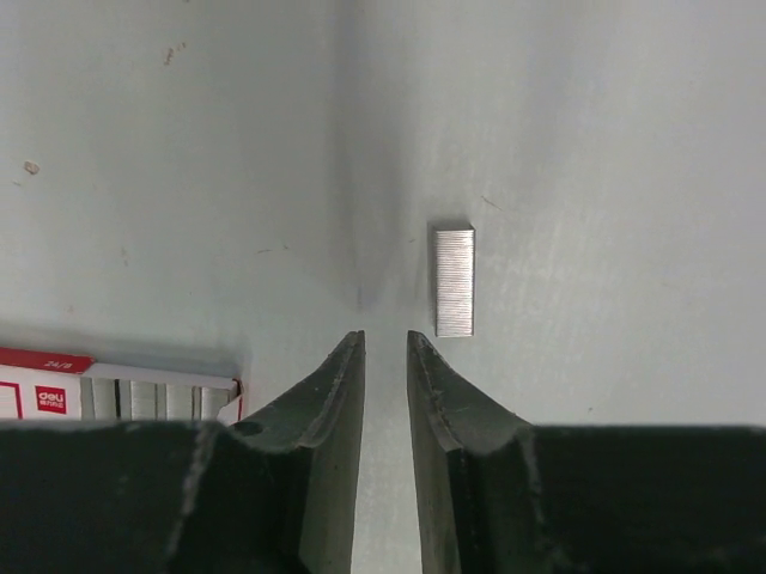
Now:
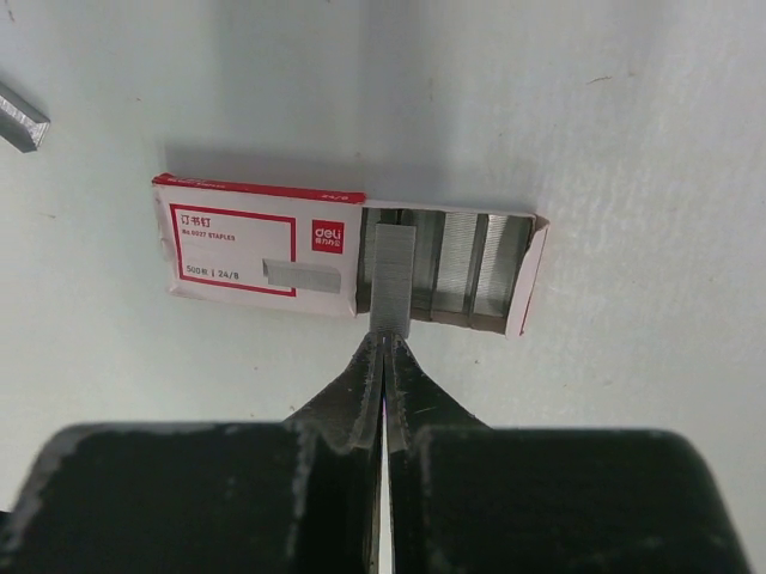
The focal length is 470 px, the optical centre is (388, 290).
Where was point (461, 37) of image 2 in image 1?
[141, 229]
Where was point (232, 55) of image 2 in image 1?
out of view
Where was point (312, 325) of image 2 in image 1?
hidden
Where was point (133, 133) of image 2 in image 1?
out of view
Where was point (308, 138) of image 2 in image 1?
[27, 310]
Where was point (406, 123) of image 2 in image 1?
[111, 296]
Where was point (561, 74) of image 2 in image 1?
[231, 255]
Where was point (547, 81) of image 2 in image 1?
[221, 261]
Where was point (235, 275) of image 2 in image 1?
out of view
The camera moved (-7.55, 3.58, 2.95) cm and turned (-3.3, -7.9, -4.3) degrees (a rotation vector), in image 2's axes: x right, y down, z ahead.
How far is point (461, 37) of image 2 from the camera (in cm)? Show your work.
Same point in image 1: (141, 229)
Lens distortion: small
With the camera's turn undone = (141, 229) rotated by (3.3, 7.9, 4.3) degrees = (222, 190)
Parallax in x = 222 - 461 = -239 px
Pixels from centre = 222 - 388 = -166 px
Depth = (focal length * move right - pixels from centre * move ahead) / parallax = (470 * (-7.55) - (-166) * 2.95) / (-239) = (-3548.5 - (-489.7)) / (-239) = -3058.8 / (-239) = 12.8 cm
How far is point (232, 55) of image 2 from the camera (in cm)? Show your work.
Same point in image 1: out of view, so can't triangulate
Depth ~ 13.7 cm
